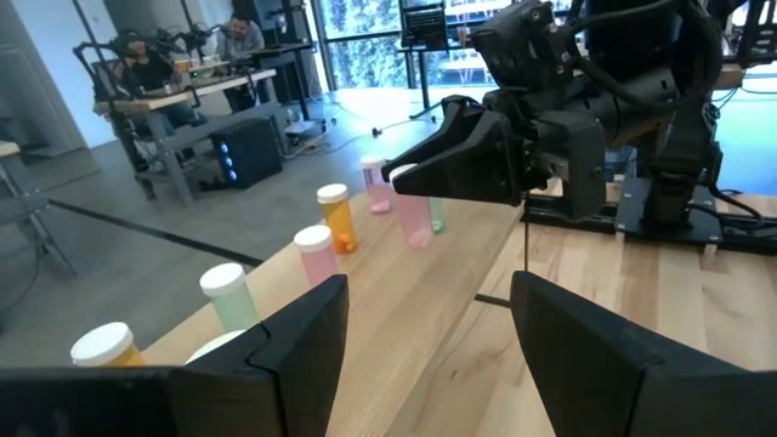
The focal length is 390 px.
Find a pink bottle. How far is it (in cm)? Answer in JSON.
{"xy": [313, 237], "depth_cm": 28.2}
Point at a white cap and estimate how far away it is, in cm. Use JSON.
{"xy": [103, 344], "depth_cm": 20.5}
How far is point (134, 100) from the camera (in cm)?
291.5
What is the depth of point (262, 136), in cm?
321.4
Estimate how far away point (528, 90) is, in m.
0.26
